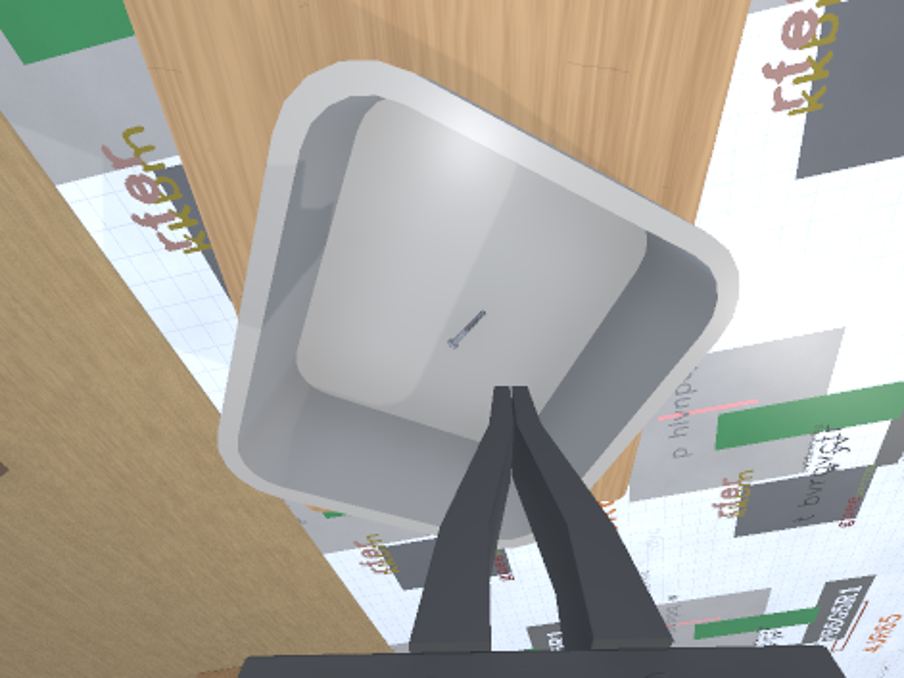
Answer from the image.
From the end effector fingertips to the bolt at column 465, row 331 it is 7.6cm.
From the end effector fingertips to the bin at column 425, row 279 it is 8.7cm.
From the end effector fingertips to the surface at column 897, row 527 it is 37.7cm.
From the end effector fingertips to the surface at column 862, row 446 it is 27.6cm.
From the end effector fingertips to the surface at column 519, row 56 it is 13.0cm.
